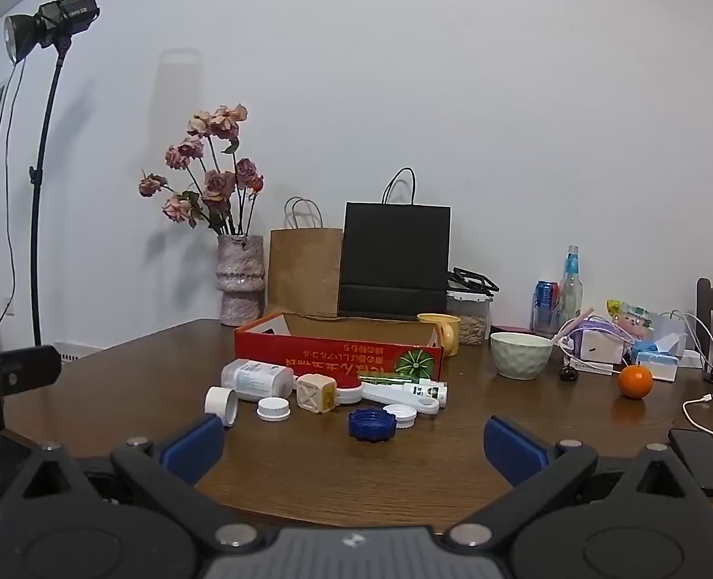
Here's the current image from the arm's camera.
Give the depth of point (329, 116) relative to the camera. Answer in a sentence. It's 41.5 inches away.
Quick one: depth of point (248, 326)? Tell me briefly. 26.7 inches or so.
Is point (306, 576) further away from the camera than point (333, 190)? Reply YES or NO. NO.
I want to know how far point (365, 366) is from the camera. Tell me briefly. Roughly 23.4 inches from the viewpoint.
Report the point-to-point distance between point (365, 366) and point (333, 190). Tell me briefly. ~24.3 inches
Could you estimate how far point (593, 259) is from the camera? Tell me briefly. Roughly 38.0 inches.
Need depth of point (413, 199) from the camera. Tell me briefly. 40.8 inches from the camera.
